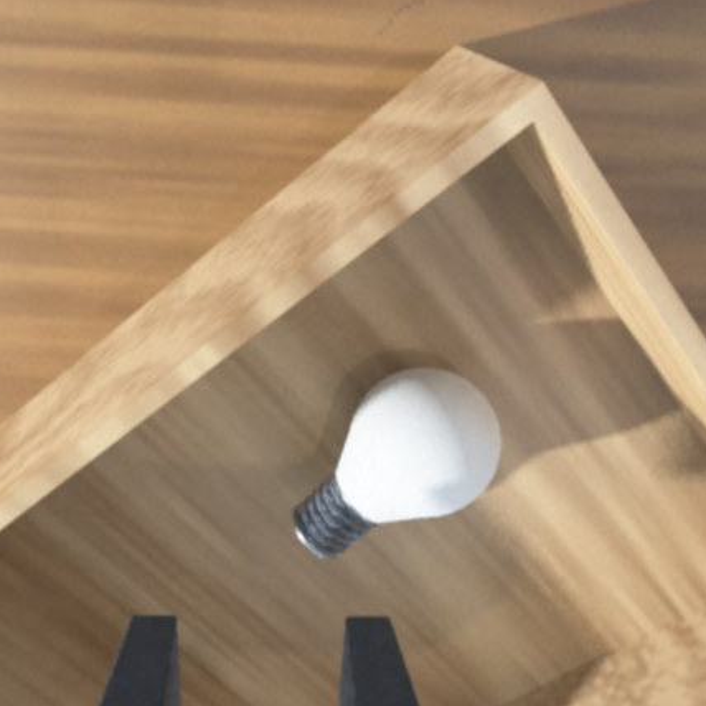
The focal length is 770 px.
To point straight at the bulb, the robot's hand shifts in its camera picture up.
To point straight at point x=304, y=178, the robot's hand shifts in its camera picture up.
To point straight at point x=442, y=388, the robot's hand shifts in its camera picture up.
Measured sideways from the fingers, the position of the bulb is 2.2 centimeters right.
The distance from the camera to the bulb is 11.7 centimeters.
